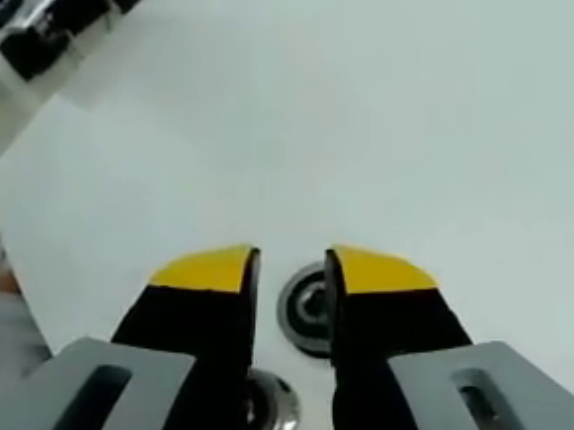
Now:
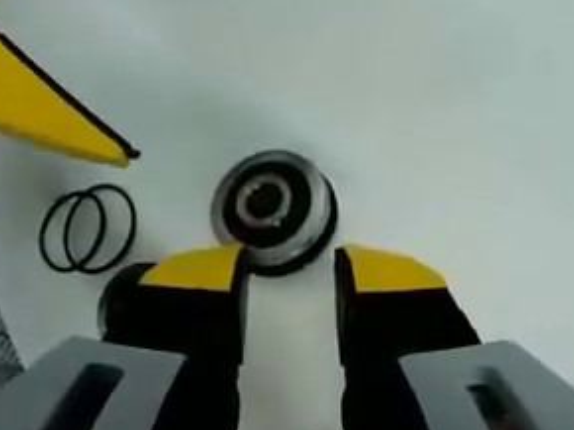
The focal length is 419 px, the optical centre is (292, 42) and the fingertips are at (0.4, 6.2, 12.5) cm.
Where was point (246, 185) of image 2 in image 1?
[303, 291]
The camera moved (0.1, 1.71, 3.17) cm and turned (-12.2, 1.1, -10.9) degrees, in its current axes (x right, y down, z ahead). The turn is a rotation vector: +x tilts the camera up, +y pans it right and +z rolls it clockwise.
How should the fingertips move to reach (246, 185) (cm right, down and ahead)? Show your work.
Same point in image 1: (303, 291)
Lens distortion: too large to triangulate
Depth ≈ 13.6 cm
Right of the camera ≈ -1.5 cm
Down from the camera ≈ 4.9 cm
Offset = (right, down, depth) - fingertips = (-1.5, 4.9, 13.6) - (0.4, 6.2, 12.5) = (-1.9, -1.3, 1.1) cm
Between the fingers? maybe
